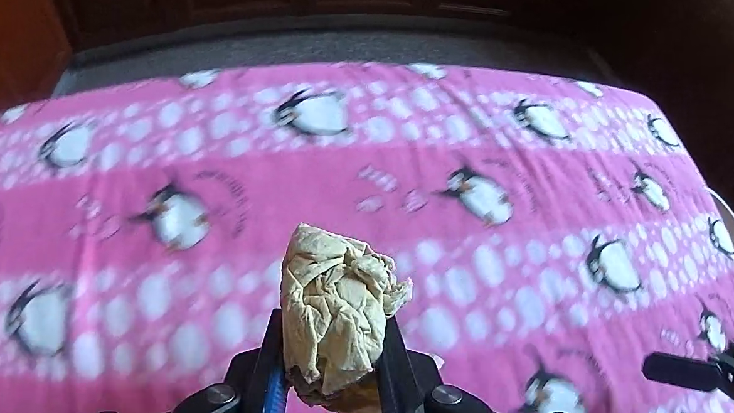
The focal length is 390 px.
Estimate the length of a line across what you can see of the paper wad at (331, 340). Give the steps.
Real size: about 5.0 cm
Edges: (316, 405), (356, 239)
Apparent size = sqrt((356 - 316)^2 + (405 - 239)^2) = 171 px
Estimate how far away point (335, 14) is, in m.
1.11
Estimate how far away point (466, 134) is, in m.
0.27
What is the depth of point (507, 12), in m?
1.14
